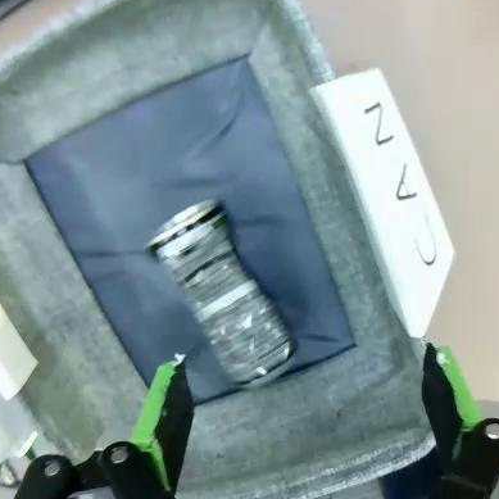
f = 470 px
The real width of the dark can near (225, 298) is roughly 4.2 centimeters.
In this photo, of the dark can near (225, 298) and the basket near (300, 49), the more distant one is the dark can.
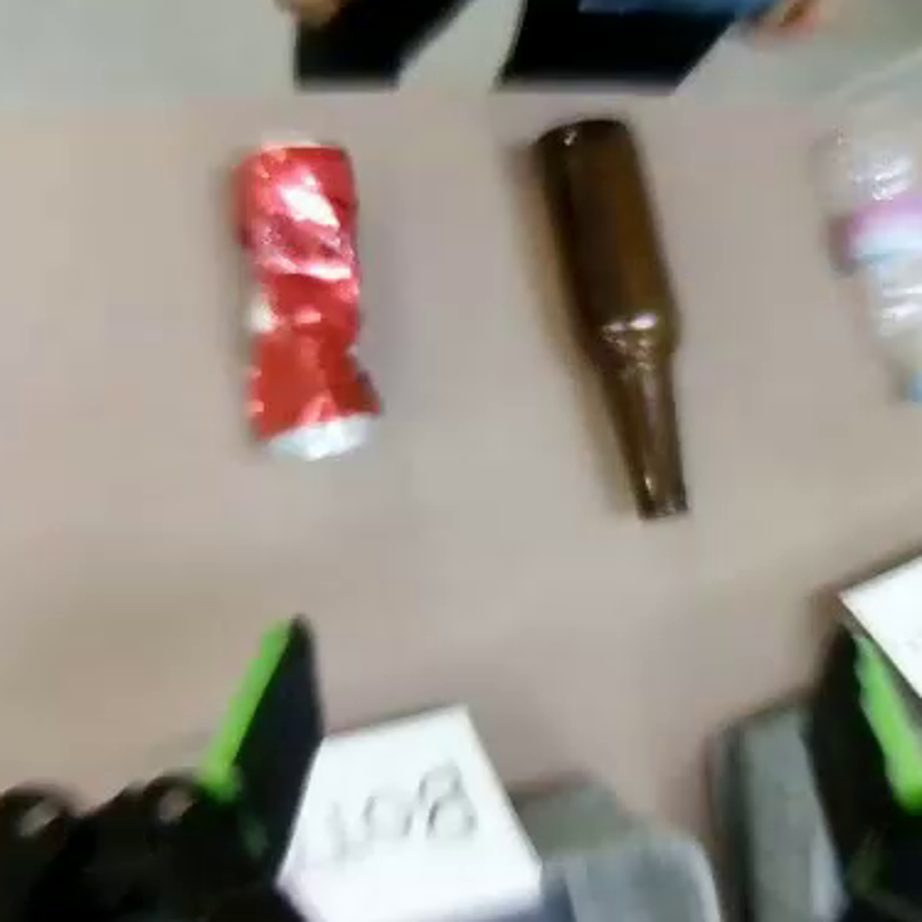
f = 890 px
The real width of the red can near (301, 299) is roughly 4.6 centimeters.
